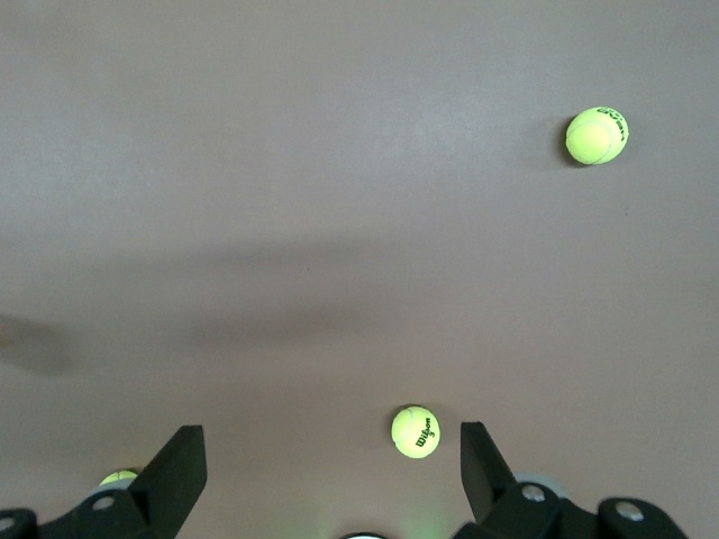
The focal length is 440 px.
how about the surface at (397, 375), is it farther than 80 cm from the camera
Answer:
No.
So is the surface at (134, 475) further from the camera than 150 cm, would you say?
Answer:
No.
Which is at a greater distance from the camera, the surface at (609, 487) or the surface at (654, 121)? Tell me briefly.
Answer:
I'd go with the surface at (609, 487).
